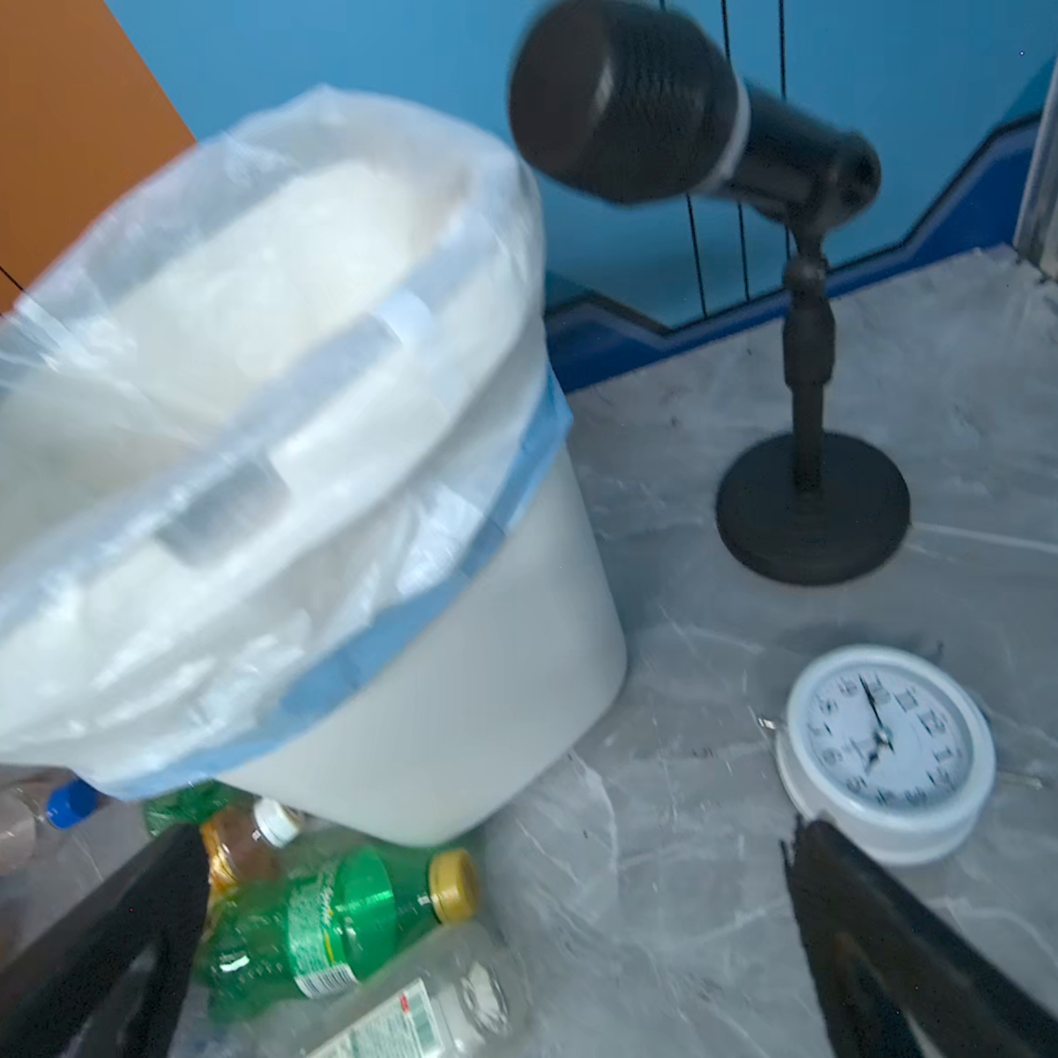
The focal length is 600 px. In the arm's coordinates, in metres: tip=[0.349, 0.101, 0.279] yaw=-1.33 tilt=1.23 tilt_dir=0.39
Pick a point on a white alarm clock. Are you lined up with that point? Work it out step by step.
White alarm clock: at (883, 740)
Going straight down, the gripper lands at: (710, 1003)
Error right in the image ~ 0.104 m
Error up in the image ~ 0.086 m
Image right, in the arm's axes = (cos(yaw), sin(yaw)) = (cos(-1.33), sin(-1.33)) = (0.238, -0.971)
Image up, in the arm's axes = (-sin(yaw), cos(yaw)) = (0.971, 0.238)
Move = error right * image right + error up * image up = 0.104 * (0.238, -0.971) + 0.086 * (0.971, 0.238) = (0.108, -0.081) m
Goal = tip + move = (0.349, 0.101) + (0.108, -0.081) = (0.457, 0.020) m
Distance to move = sqrt(0.108**2 + (-0.081)**2) = 0.135 m
Lined up (within 0.02 m)? 0.135 >= 0.02, so no
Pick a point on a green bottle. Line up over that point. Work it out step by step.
Green bottle: at (314, 931)
Going straight down, the gripper lands at: (710, 1003)
Error right in the image ~ -0.185 m
Error up in the image ~ 0.031 m
Image right, in the arm's axes = (cos(yaw), sin(yaw)) = (cos(-1.33), sin(-1.33)) = (0.238, -0.971)
Image up, in the arm's axes = (-sin(yaw), cos(yaw)) = (0.971, 0.238)
Move = error right * image right + error up * image up = -0.185 * (0.238, -0.971) + 0.031 * (0.971, 0.238) = (-0.014, 0.187) m
Goal = tip + move = (0.349, 0.101) + (-0.014, 0.187) = (0.335, 0.288) m
Distance to move = sqrt((-0.014)**2 + 0.187**2) = 0.188 m
Lined up already (within 0.02 m)? 0.188 >= 0.02, so no
